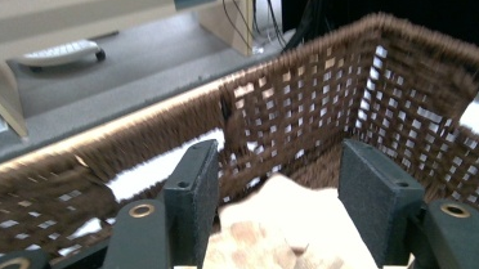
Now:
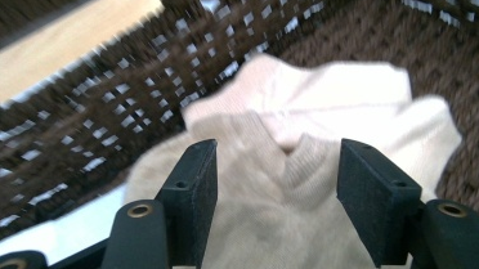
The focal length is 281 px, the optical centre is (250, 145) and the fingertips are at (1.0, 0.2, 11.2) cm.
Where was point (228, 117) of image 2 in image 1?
[257, 223]
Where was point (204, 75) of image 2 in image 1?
[236, 183]
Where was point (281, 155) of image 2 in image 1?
[293, 255]
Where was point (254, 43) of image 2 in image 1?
[274, 163]
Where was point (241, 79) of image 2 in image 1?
[263, 190]
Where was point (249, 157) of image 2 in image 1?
[270, 254]
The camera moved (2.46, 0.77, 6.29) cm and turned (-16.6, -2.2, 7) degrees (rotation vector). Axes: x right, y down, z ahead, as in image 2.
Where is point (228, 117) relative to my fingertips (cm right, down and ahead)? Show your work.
Same point in image 1: (257, 223)
Lens distortion: small
Without the rotation = (257, 223) rotated by (16.6, 2.2, -7) degrees = (272, 138)
Shift in x = 272 - 228 = 44 px
Pixels from centre = 272 - 250 = 22 px
Depth = (focal length * move right - pixels from centre * move ahead) / shift = (281 * 2.46 - 22 * 6.29) / 44 = (691.26 - 138.38) / 44 = 552.88 / 44 = 12.6 cm
Right of the camera = (x - centre x) * depth / focal length = (228 - 250) * 12.6 / 281 = -1.0 cm
Down from the camera = (y - centre y) * depth / focal length = (117 - 145) * 12.6 / 281 = -1.3 cm
From the fingertips = (right, down, depth) - fingertips = (-1.0, -1.3, 12.6) - (1.0, 0.2, 11.2) = (-2.0, -1.5, 1.4) cm
Between the fingers? no
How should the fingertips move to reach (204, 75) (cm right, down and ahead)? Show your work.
Same point in image 1: (236, 183)
Lens distortion: small
Without the rotation = (236, 183) rotated by (16.6, 2.2, -7) degrees = (247, 102)
Shift in x = 247 - 204 = 43 px
Pixels from centre = 247 - 250 = -3 px
Depth = (focal length * move right - pixels from centre * move ahead) / shift = (281 * 2.46 - (-3) * 6.29) / 43 = (691.26 - (-18.87)) / 43 = 710.13 / 43 = 16.5 cm
Right of the camera = (x - centre x) * depth / focal length = (204 - 250) * 16.5 / 281 = -2.7 cm
Down from the camera = (y - centre y) * depth / focal length = (75 - 145) * 16.5 / 281 = -4.1 cm
From the fingertips = (right, down, depth) - fingertips = (-2.7, -4.1, 16.5) - (1.0, 0.2, 11.2) = (-3.7, -4.3, 5.3) cm
Between the fingers? no
